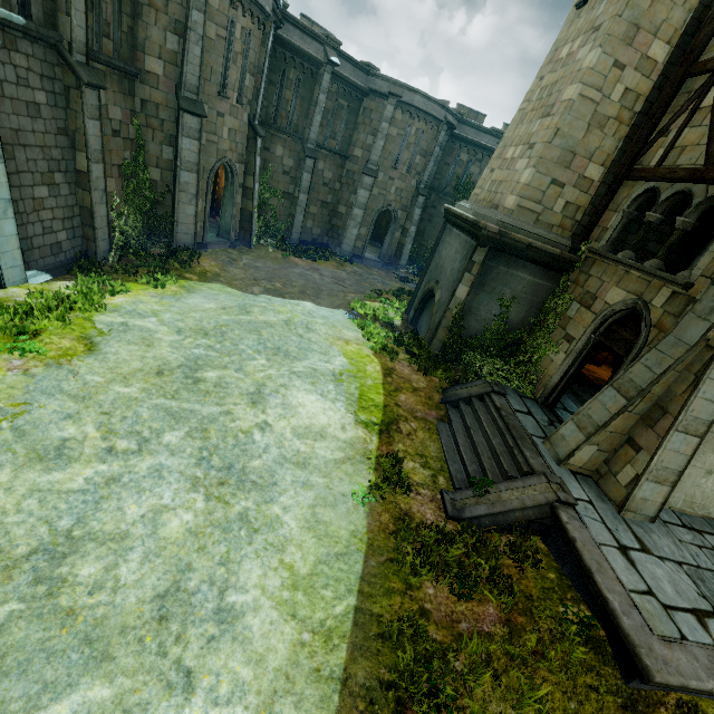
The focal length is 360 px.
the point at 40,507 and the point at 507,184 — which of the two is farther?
the point at 507,184

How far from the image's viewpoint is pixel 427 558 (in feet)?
20.0

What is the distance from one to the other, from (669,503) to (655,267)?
5.38 meters

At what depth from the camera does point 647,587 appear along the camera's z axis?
582cm

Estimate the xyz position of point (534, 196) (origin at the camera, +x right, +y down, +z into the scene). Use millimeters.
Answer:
(5214, -4691, 10461)

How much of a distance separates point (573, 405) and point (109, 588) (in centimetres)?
1233

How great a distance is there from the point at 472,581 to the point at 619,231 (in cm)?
969

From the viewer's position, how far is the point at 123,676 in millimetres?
3875

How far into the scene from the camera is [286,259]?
1933 cm

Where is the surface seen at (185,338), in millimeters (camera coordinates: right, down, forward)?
(-4366, -469, 9102)

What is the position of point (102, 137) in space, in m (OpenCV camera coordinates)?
(-7.71, -6.63, 10.80)

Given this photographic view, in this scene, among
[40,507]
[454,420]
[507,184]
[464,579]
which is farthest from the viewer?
[507,184]

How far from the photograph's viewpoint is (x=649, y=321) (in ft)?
26.3

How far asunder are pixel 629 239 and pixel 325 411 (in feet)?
35.0

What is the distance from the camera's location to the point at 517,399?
1041 cm

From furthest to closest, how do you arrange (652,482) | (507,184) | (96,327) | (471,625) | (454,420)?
(507,184), (454,420), (96,327), (652,482), (471,625)

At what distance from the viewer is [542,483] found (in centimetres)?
743

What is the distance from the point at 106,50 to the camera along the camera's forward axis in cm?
1103

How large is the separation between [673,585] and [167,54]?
789 inches

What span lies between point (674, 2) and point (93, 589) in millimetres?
16548

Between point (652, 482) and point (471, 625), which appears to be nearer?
point (471, 625)

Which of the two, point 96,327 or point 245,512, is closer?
point 245,512

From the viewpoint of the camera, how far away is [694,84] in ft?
28.6
